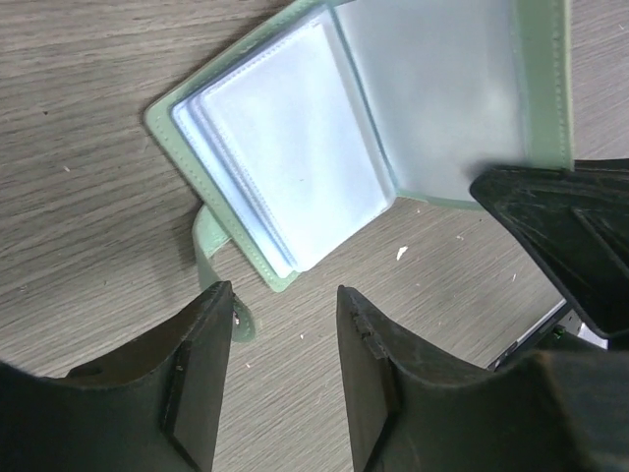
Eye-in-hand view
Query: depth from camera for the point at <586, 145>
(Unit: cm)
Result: 40
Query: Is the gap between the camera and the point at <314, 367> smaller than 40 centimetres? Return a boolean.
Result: True
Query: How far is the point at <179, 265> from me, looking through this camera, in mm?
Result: 169
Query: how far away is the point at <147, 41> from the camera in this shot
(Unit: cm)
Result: 13
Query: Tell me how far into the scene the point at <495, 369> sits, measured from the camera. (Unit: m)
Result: 0.45
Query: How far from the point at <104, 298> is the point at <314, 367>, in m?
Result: 0.14
